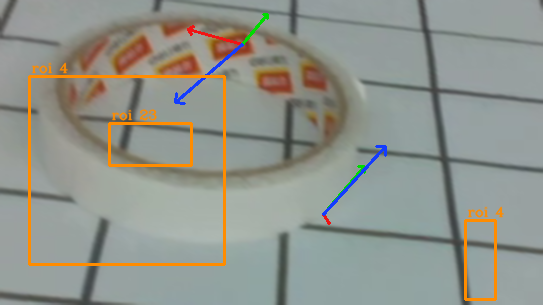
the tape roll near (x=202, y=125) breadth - 4 in
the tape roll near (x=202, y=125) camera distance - 12 in
